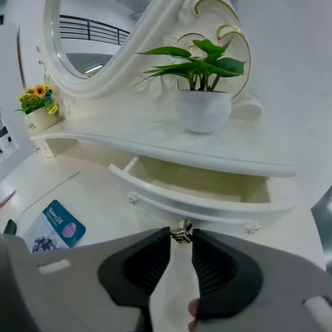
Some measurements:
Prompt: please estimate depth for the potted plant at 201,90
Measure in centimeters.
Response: 9.6

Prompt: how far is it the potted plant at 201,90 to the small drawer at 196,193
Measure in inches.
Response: 4.7

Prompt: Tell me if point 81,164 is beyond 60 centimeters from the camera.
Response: no

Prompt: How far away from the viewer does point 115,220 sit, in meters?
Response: 0.148

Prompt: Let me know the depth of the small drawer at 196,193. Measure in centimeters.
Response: 14.8

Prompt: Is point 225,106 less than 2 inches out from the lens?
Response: no

